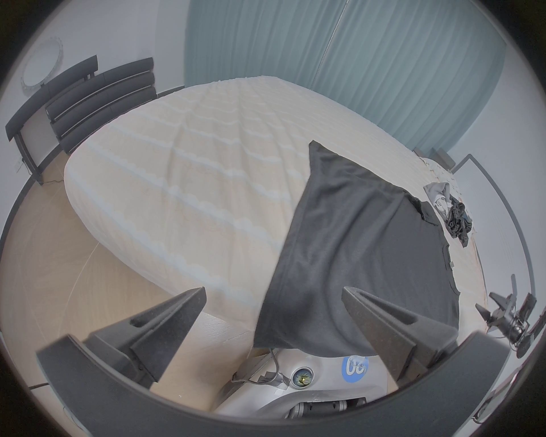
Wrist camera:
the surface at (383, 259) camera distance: 21 cm.
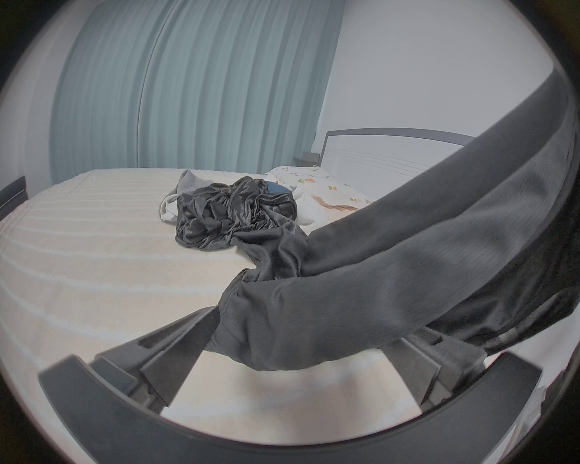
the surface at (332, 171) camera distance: 108 cm.
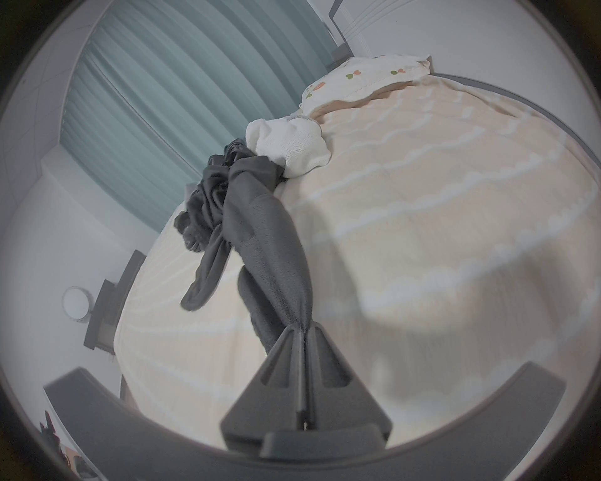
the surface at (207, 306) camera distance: 22 cm.
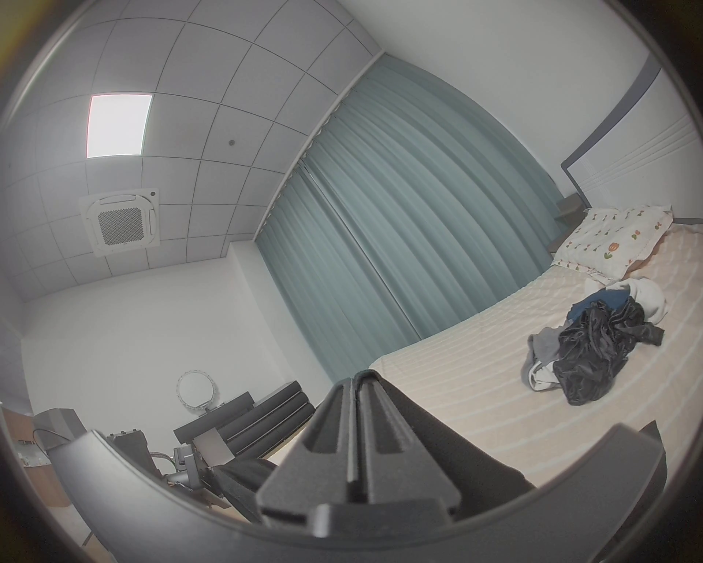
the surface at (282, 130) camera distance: 170 cm.
